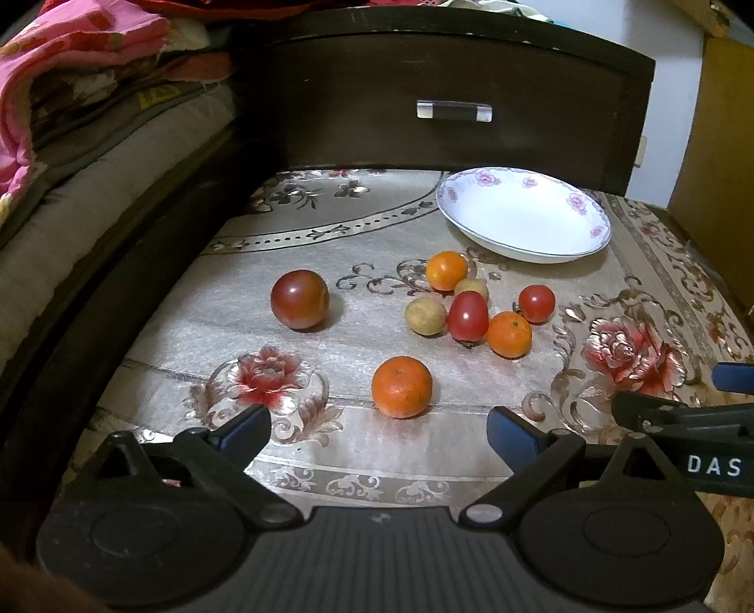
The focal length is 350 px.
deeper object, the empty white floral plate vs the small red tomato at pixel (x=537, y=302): The empty white floral plate.
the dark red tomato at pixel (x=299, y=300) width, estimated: 41 mm.
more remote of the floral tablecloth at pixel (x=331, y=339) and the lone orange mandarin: The floral tablecloth.
